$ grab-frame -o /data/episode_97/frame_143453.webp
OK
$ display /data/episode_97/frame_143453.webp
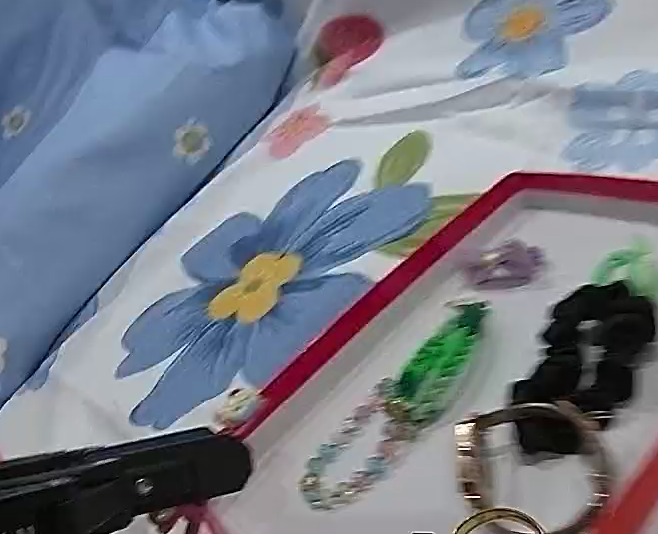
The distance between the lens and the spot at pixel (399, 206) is 45.9 cm.
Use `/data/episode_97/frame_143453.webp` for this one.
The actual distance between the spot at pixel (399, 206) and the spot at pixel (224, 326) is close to 15.9 cm.
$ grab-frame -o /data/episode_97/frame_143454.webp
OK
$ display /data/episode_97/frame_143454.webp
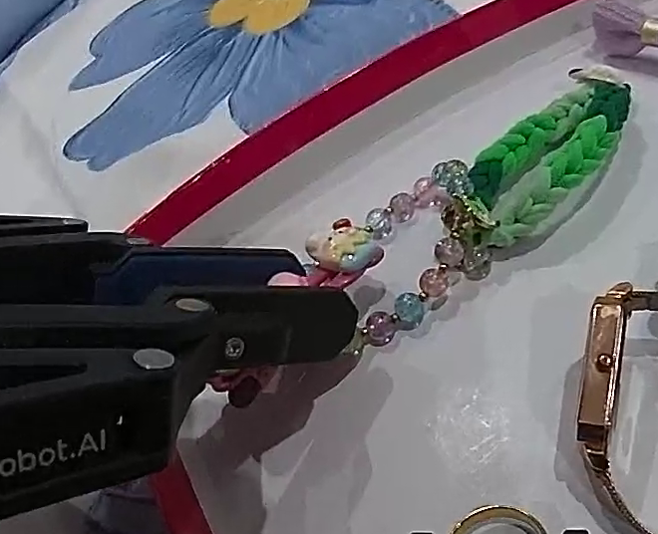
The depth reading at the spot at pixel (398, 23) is 25.5 cm.
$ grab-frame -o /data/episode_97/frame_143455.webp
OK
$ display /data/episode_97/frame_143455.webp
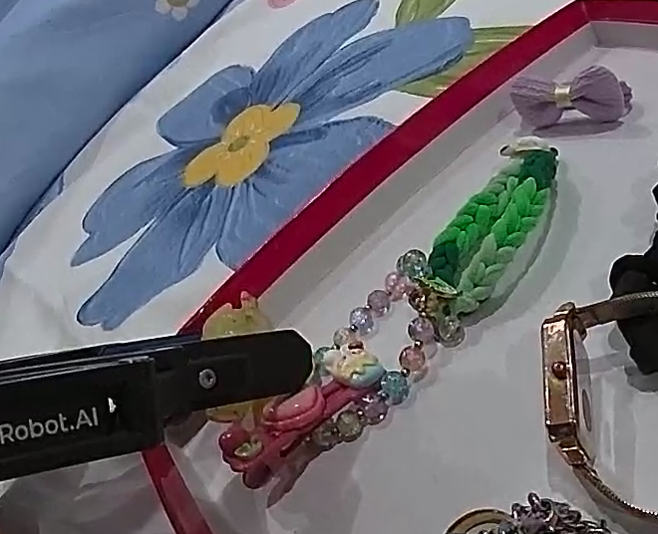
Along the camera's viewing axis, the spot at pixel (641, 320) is 13.9 cm out.
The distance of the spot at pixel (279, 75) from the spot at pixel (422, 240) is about 23.6 cm.
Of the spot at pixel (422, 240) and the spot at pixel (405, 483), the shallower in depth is the spot at pixel (405, 483).
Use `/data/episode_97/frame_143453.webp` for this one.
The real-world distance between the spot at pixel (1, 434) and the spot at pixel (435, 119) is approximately 50.4 cm.
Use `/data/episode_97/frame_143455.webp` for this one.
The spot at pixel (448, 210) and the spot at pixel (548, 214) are 4.2 cm apart.
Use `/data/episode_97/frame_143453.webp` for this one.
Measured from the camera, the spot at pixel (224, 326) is 46.6 cm away.
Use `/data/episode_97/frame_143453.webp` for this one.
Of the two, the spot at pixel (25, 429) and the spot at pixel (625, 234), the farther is the spot at pixel (25, 429).
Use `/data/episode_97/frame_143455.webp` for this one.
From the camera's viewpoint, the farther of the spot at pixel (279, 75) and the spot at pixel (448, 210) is the spot at pixel (279, 75).
